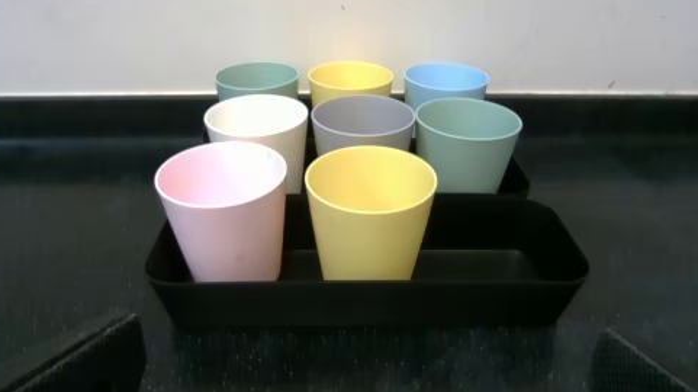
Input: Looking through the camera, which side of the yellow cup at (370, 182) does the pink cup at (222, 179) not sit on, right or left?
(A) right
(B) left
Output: A
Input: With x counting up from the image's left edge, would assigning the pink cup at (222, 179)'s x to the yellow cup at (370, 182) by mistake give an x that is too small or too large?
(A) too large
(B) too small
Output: B
